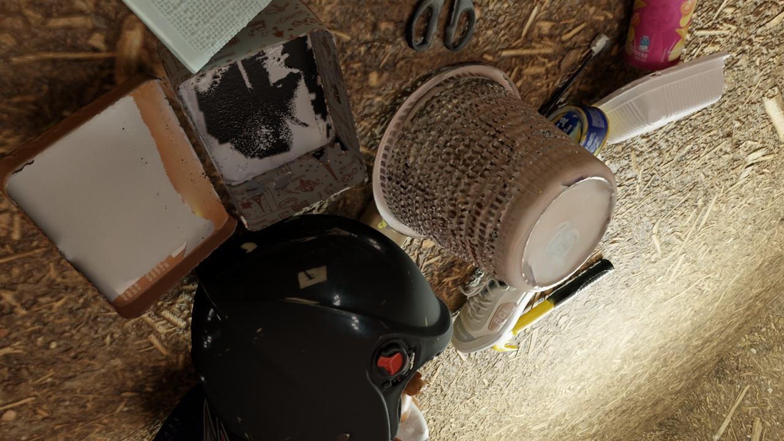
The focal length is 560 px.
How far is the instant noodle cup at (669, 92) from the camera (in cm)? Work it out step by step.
Edges: (595, 103), (727, 56)
True size ≈ 18.7 cm
Size in the image = sqrt((727 - 595)^2 + (103 - 56)^2) = 140 px
Depth = focal length * true size / size in the image = 560 * 18.7 / 140 = 74.8 cm
